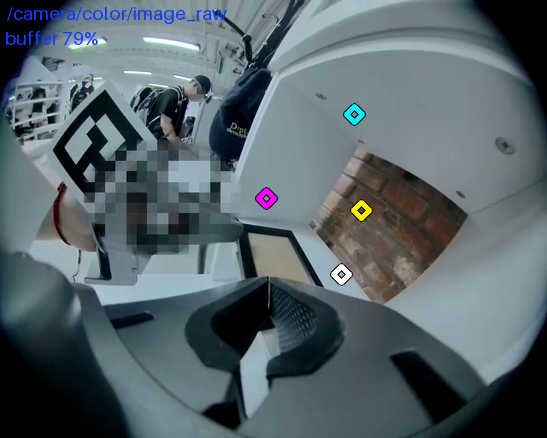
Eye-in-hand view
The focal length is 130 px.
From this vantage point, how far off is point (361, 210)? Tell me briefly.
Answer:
Depth: 0.30 m.
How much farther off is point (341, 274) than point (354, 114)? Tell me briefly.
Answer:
By about 0.11 m.
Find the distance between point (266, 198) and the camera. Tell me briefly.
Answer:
Approximately 0.24 m.
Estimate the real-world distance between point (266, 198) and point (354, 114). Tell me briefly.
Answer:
0.19 m
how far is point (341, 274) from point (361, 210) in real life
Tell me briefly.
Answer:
Somewhere around 0.18 m.
